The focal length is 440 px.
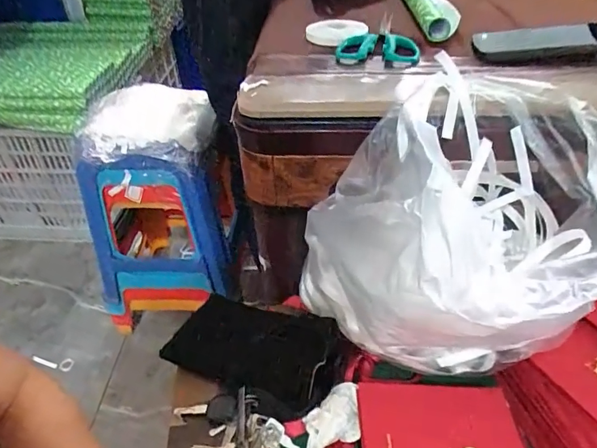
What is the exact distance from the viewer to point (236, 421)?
452 millimetres

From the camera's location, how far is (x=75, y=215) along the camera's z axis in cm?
140.7

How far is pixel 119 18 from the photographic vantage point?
1.646 meters

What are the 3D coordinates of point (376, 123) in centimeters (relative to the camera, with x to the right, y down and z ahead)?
(7.5, -9.6, 42.2)

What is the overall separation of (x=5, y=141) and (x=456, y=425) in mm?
1374

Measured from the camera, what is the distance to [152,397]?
1.009 meters

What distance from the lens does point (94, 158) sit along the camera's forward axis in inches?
35.01

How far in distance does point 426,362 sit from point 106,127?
77.2cm

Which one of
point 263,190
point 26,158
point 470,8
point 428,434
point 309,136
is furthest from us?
point 26,158

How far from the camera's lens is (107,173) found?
0.904 metres

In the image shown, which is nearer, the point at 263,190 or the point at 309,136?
the point at 309,136

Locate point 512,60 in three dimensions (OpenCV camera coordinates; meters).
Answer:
(0.233, -0.178, 0.481)

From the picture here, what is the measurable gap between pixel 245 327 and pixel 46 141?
103.9 cm

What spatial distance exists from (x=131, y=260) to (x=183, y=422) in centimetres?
65.8

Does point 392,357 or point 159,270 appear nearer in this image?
point 392,357

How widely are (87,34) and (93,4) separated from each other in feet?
0.379

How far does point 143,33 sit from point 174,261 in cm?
105.7

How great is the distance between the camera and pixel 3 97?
3.944 ft

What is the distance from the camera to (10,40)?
1746 millimetres

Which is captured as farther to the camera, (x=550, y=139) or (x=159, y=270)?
(x=159, y=270)

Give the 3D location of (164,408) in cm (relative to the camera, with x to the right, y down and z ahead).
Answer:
(-29.8, 40.8, 97.9)

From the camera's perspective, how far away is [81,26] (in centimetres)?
170.4

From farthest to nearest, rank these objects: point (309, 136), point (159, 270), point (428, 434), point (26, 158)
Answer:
point (26, 158)
point (159, 270)
point (309, 136)
point (428, 434)
